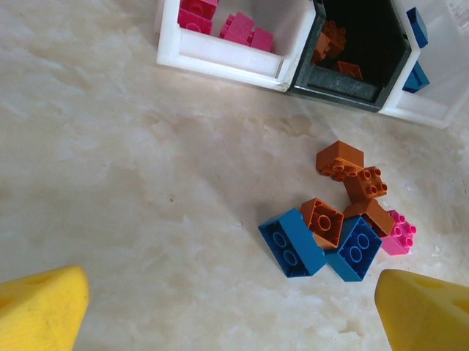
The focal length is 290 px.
Input: Of the orange brick located at <341, 161> and the blue lego located at <300, 257>, which lies nearer to the camera?
Output: the blue lego
Input: Say the depth of the blue brick located at <419, 27>. Round it. Write numbers in words.
Output: fourteen inches
Input: Could you tell me whether the orange brick located at <341, 161> would fit into a gap 1 inch wide?
Output: no
